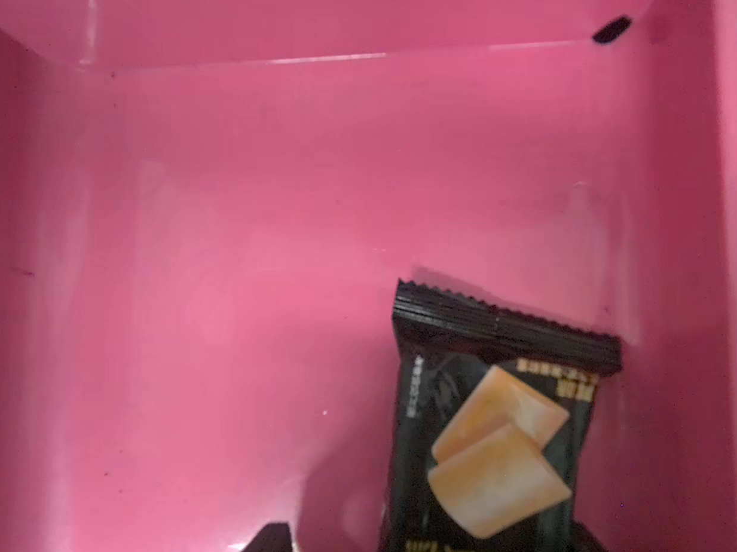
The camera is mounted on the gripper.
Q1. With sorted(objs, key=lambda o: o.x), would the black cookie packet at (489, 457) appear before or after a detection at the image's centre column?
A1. After

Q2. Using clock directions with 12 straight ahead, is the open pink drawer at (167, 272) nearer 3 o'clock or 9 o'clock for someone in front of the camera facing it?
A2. 3 o'clock

